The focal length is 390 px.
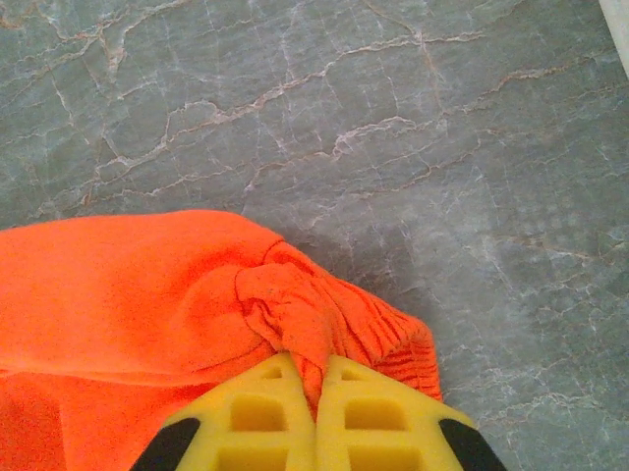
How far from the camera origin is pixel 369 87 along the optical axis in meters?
0.191

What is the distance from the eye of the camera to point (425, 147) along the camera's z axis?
0.185m

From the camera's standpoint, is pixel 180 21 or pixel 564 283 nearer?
pixel 564 283

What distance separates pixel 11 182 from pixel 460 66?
0.835 feet

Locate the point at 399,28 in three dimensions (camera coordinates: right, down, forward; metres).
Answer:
(0.040, -0.101, 0.190)

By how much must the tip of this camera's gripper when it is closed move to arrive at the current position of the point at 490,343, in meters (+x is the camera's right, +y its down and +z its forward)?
(0.079, 0.016, 0.083)

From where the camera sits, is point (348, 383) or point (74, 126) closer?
point (348, 383)

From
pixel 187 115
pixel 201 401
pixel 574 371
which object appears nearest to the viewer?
pixel 201 401

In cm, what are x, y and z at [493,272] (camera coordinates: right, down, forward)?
(8.1, 1.9, 17.7)

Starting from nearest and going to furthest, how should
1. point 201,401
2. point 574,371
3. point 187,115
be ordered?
1. point 201,401
2. point 574,371
3. point 187,115

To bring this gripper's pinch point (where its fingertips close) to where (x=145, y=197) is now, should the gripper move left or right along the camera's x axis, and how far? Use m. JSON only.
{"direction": "left", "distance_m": 0.094}

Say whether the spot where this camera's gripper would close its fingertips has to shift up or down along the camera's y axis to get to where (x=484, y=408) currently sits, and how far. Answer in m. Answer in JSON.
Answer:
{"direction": "down", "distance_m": 0.046}

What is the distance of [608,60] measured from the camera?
0.174 meters

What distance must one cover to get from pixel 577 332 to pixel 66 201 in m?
0.269

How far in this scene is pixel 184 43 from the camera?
20.8 centimetres

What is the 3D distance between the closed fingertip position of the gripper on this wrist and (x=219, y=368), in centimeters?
3.3

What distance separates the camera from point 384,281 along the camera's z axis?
185mm

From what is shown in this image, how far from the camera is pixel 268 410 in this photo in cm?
7.2

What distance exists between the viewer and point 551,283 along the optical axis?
6.81 inches

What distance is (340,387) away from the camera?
75mm

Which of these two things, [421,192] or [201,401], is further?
[421,192]

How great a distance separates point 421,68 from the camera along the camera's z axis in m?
0.187

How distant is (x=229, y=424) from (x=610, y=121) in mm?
200

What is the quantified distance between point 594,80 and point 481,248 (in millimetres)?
92

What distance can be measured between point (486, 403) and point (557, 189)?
10.4 cm

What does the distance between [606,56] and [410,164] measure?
0.328 feet

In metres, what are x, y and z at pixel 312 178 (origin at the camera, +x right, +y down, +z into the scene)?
(-0.003, -0.027, 0.193)
